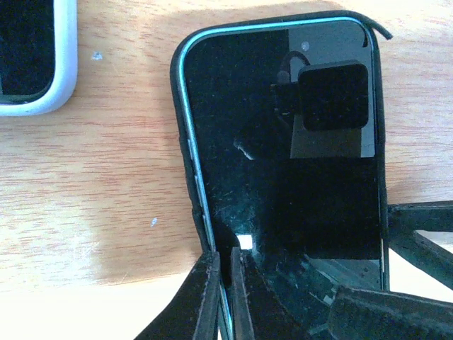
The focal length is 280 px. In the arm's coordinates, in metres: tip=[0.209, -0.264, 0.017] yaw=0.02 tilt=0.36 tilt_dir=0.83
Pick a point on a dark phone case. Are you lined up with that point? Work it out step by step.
Dark phone case: pixel (197, 212)
Where the gripper would land: (224, 262)
Offset right in the picture ≈ -0.009 m
Offset up in the picture ≈ 0.019 m
Picture right, in the arm's axes = (cos(yaw), sin(yaw)) = (cos(0.02), sin(0.02)) = (1.000, 0.020)
Picture up, in the arm's axes = (-sin(yaw), cos(yaw)) = (-0.020, 1.000)
Move = offset right × picture right + offset up × picture up = -0.009 × (1.000, 0.020) + 0.019 × (-0.020, 1.000) = (-0.009, 0.019) m
New position = tip + move = (0.209, -0.264) + (-0.009, 0.019) = (0.200, -0.245) m
Length of the move = √((-0.009)² + 0.019²) = 0.021 m
Lined up (within 0.02 m)? 0.021 ≥ 0.02, so no
